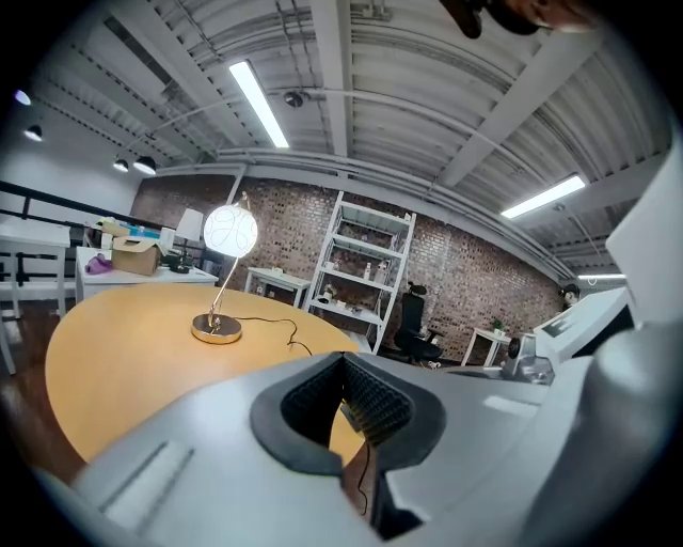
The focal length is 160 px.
measured depth of the surface at (343, 185) (feet) = 8.3
lamp position in the image = (231, 230)
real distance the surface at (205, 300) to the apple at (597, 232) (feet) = No apple visible.
